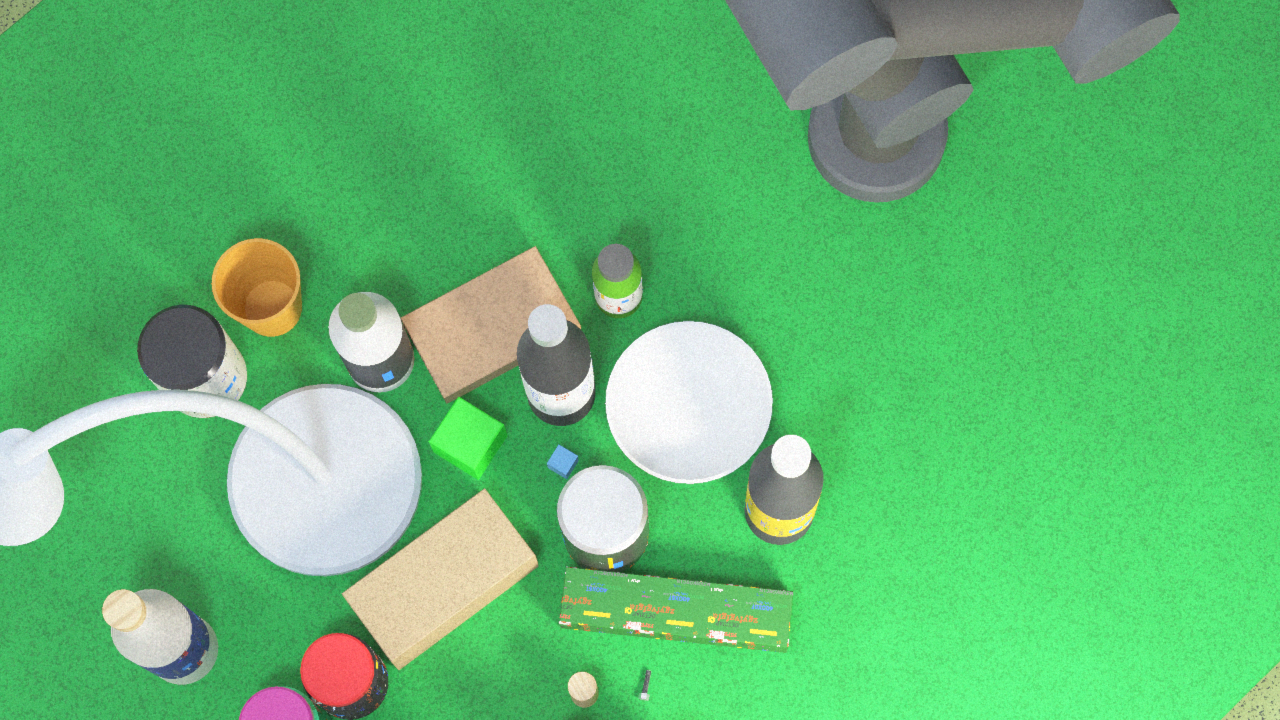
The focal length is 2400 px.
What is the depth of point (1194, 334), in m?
2.097
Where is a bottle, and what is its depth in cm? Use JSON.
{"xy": [161, 635], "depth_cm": 187.9}
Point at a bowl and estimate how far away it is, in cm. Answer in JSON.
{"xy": [689, 402], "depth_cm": 208.5}
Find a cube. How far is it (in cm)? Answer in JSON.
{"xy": [468, 438], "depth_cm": 203.7}
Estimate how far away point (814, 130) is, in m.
2.112
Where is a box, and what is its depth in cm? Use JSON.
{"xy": [441, 579], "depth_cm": 199.6}
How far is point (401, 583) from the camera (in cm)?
199.6
